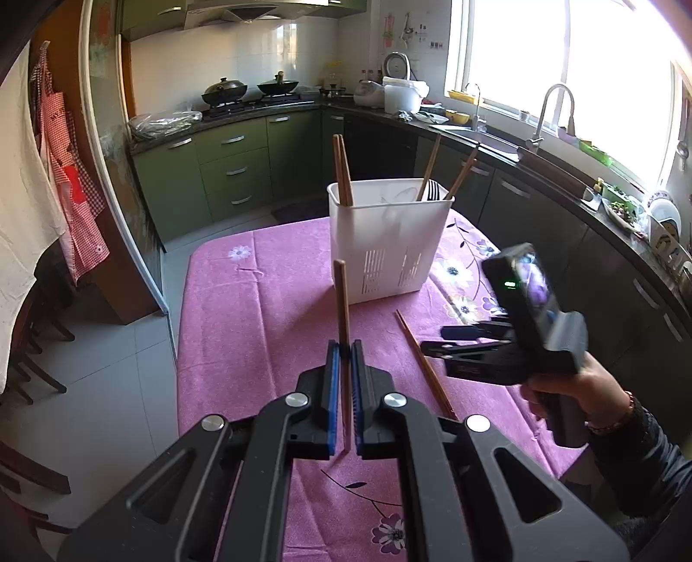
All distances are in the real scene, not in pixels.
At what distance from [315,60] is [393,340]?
7.945 ft

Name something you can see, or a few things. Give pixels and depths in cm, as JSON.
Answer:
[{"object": "chopstick", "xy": [342, 298], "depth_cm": 12.1}]

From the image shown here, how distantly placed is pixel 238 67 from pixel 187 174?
38.54 inches

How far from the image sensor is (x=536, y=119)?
3.146 ft

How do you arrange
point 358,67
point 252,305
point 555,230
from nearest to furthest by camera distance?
point 252,305 < point 555,230 < point 358,67

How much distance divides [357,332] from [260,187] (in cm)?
168.2

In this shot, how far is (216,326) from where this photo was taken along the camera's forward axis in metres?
0.339

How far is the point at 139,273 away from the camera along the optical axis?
996 millimetres

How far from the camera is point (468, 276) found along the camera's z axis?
1.394 feet

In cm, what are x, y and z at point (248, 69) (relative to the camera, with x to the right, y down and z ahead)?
(-72.9, -165.2, 146.3)

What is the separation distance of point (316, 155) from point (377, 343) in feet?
5.894

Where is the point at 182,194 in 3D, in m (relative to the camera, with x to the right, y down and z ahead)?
(-1.034, -0.574, 1.416)

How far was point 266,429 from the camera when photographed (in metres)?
0.067

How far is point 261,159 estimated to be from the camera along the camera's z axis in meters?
1.592

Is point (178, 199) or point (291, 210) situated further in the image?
point (291, 210)

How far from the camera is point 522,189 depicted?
0.730m

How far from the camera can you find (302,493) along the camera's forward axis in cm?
19.9

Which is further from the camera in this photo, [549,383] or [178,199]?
[178,199]
